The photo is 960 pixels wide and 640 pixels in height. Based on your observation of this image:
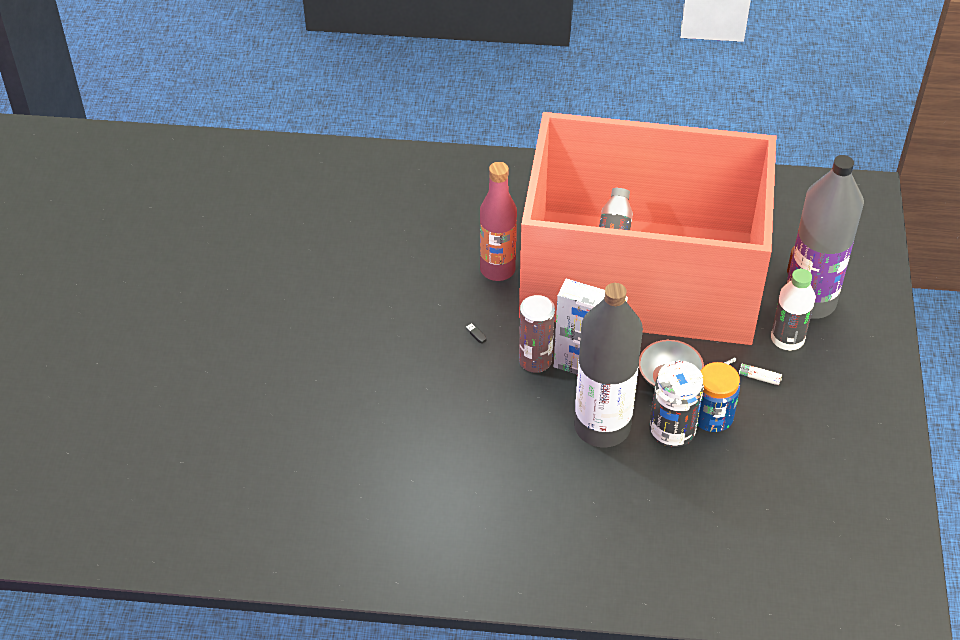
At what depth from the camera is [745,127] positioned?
4164mm

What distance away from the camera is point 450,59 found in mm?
4351

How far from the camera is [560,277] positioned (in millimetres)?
2424

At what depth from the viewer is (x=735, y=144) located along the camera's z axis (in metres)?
2.487

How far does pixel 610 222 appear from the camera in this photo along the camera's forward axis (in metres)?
2.476

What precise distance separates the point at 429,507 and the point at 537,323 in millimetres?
325

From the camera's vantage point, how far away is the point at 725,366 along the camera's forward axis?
231.9cm

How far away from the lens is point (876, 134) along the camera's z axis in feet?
13.598

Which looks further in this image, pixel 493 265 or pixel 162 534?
pixel 493 265

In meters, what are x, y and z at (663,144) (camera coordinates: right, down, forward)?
(0.301, -0.288, 2.511)

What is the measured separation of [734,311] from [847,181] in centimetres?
27.0

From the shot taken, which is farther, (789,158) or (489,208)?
(789,158)

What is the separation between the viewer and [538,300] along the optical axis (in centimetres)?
236.0

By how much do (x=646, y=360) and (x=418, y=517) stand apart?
454 mm

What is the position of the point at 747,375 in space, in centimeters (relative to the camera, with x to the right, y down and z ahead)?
(42.3, 8.8, 242.3)

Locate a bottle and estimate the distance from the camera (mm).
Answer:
(498, 227), 2470 mm

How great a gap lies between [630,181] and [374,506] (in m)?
0.725

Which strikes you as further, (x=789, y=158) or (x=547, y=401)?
(x=789, y=158)
